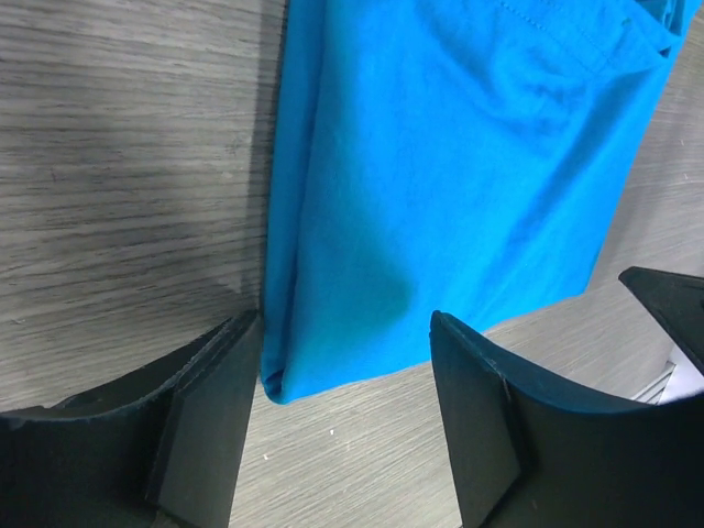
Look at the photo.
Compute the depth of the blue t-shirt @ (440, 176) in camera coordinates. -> ~6.2 inches
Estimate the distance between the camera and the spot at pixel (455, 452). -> ~4.4 inches
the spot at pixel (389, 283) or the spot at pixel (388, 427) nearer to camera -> the spot at pixel (389, 283)
